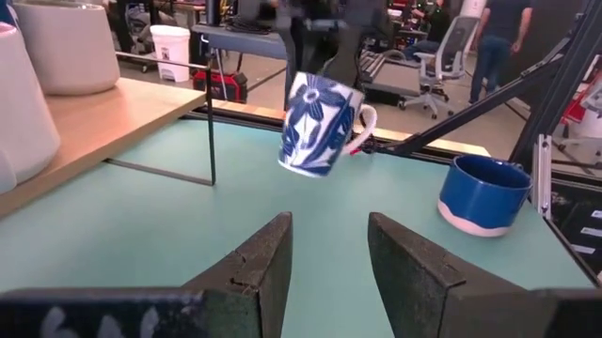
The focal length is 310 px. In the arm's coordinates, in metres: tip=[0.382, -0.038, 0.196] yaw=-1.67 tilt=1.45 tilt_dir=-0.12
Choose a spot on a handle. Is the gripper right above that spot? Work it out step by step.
Handle: at (7, 173)
Going straight down, the gripper lands: below the picture
Gap right in the picture ≈ -0.158 m
Gap up in the picture ≈ 0.046 m
Picture right, in the arm's axes = (cos(yaw), sin(yaw)) = (cos(-1.67), sin(-1.67)) = (-0.099, -0.995)
Picture up, in the arm's axes = (-sin(yaw), cos(yaw)) = (0.995, -0.099)
Move = gap right · picture right + gap up · picture up = -0.158 · (-0.099, -0.995) + 0.046 · (0.995, -0.099) = (0.061, 0.153) m
New position = tip + move = (0.382, -0.038) + (0.061, 0.153) = (0.443, 0.115) m
Length of the move = √(0.061² + 0.153²) = 0.165 m
Lined up (within 0.02 m)? 0.165 ≥ 0.02, so no
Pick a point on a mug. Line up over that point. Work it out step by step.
Mug: at (324, 102)
Going straight down, the gripper lands: below the picture
Gap right in the picture ≈ 0.014 m
Gap up in the picture ≈ 0.236 m
Picture right, in the arm's axes = (cos(yaw), sin(yaw)) = (cos(-1.67), sin(-1.67)) = (-0.099, -0.995)
Picture up, in the arm's axes = (-sin(yaw), cos(yaw)) = (0.995, -0.099)
Move = gap right · picture right + gap up · picture up = 0.014 · (-0.099, -0.995) + 0.236 · (0.995, -0.099) = (0.233, -0.037) m
New position = tip + move = (0.382, -0.038) + (0.233, -0.037) = (0.615, -0.075) m
Length of the move = √(0.233² + (-0.037)²) = 0.236 m
Lined up to begin with (within 0.02 m)? 0.236 ≥ 0.02, so no
